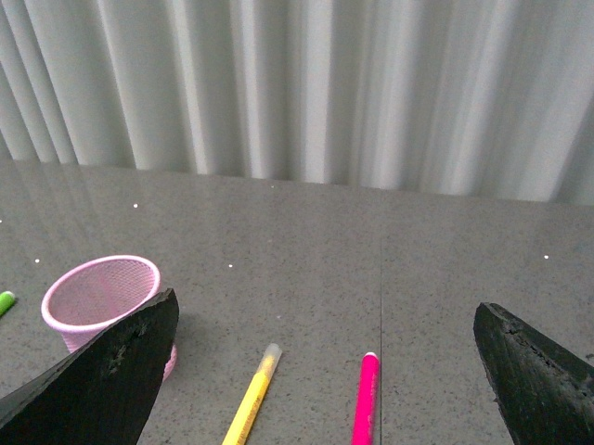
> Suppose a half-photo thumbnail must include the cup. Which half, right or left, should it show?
Left.
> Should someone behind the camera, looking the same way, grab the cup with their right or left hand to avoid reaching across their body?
Left.
